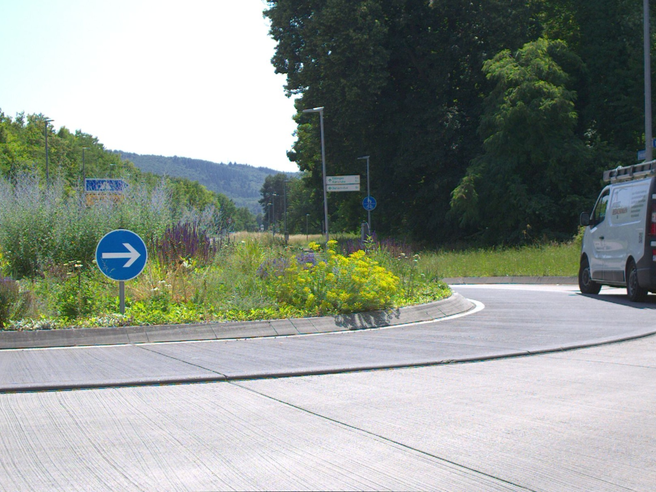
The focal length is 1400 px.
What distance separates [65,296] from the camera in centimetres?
1725

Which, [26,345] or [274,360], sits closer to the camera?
[274,360]

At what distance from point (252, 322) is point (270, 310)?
22.0 inches

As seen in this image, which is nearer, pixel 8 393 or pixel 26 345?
pixel 8 393

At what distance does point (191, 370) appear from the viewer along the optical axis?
1268 centimetres

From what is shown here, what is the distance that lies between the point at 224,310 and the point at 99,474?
7685 millimetres

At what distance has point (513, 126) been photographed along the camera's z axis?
54744mm

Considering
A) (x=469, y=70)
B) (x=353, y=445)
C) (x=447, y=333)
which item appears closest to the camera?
(x=353, y=445)

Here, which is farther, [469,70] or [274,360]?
[469,70]

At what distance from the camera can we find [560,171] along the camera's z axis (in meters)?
54.7

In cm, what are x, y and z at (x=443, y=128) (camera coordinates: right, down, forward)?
(510, -517, 6242)

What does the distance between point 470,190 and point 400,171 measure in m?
12.2

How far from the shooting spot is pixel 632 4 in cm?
6084

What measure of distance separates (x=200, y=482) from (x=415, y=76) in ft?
204

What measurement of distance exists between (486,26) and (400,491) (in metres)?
55.7

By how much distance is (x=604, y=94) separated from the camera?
62380 mm

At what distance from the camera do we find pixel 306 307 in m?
17.0

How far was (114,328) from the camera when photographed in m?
15.6

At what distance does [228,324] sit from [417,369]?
3357 mm

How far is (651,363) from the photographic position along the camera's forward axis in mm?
13435

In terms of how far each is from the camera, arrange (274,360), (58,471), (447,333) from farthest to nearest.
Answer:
(447,333)
(274,360)
(58,471)

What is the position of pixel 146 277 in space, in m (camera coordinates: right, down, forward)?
(-2.10, 0.36, 16.21)

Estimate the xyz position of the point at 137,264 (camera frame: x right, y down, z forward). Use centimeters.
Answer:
(-220, 21, 1618)
